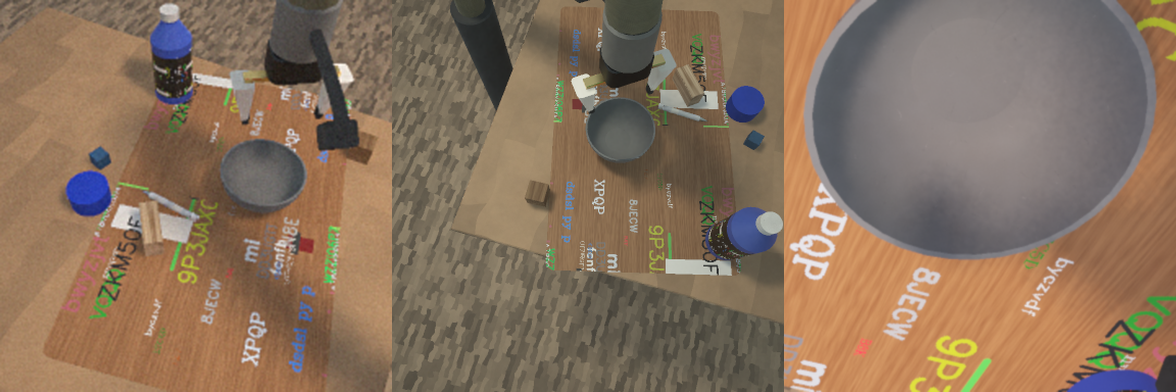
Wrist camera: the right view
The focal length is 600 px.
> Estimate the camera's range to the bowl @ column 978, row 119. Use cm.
Somewhere near 27 centimetres.
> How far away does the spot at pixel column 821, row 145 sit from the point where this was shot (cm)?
The spot at pixel column 821, row 145 sits about 22 centimetres away.
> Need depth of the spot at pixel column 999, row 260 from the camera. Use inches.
It's 13 inches away.
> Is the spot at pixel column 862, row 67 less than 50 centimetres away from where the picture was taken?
Yep.
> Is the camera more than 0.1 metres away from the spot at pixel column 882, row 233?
Yep.
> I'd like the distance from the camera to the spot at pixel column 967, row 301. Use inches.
I'd estimate 14 inches.
